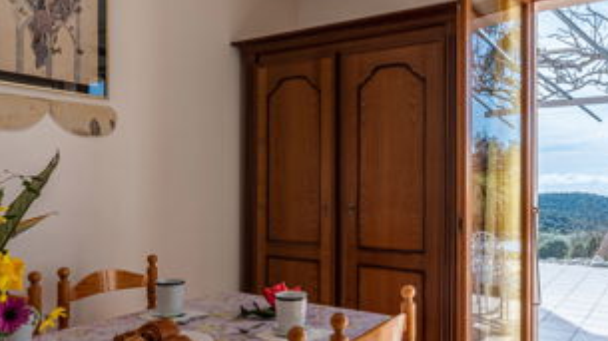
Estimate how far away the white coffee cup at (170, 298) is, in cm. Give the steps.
Opposite edges: (170, 278), (170, 318)
Real span ~ 13.5 cm
Span in the image = 318 - 278 = 40 px
Focal length ~ 530 px
Distance = focal length * real span / span in the image = 530 * 13.5 / 40 = 178.9 cm
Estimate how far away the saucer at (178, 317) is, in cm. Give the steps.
Opposite edges: (140, 315), (207, 315)
Real span ~ 22.9 cm
Span in the image = 207 - 140 = 67 px
Distance = focal length * real span / span in the image = 530 * 22.9 / 67 = 181.1 cm
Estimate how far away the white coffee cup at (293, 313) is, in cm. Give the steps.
Opposite edges: (286, 290), (286, 335)
Real span ~ 13.8 cm
Span in the image = 335 - 290 = 45 px
Distance = focal length * real span / span in the image = 530 * 13.8 / 45 = 162.5 cm
